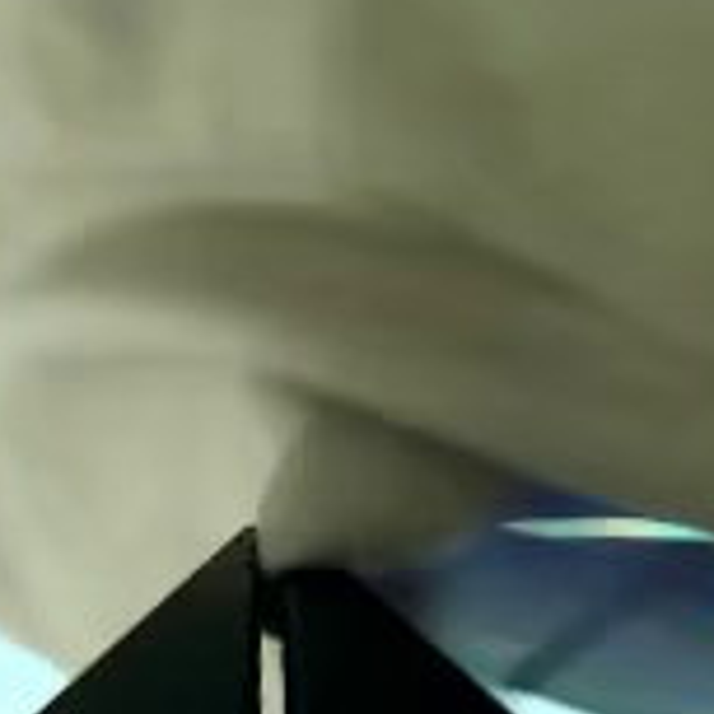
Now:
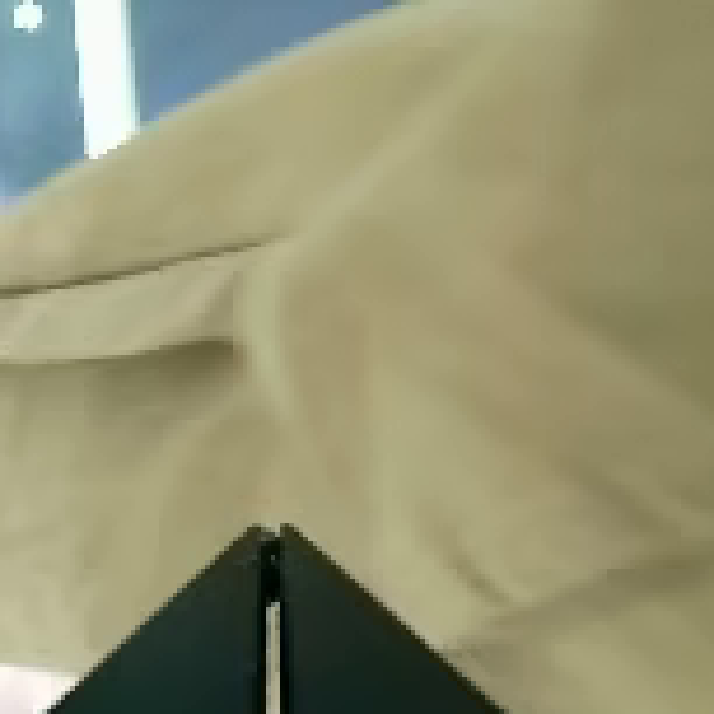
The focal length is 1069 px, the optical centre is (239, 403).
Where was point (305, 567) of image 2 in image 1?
on the gripper
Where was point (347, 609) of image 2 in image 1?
on the gripper
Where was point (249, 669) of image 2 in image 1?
on the gripper
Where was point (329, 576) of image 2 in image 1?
on the gripper
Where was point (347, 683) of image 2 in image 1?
on the gripper
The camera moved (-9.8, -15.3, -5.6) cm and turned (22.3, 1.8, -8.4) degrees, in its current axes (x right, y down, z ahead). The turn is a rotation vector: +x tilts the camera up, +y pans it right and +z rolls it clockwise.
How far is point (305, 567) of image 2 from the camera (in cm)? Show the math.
Match in image 1: it moves with the camera, so can't triangulate
Depth by eye ≈ 14.7 cm
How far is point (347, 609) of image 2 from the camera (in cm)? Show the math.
Match in image 1: it moves with the camera, so can't triangulate
Depth by eye ≈ 13.3 cm
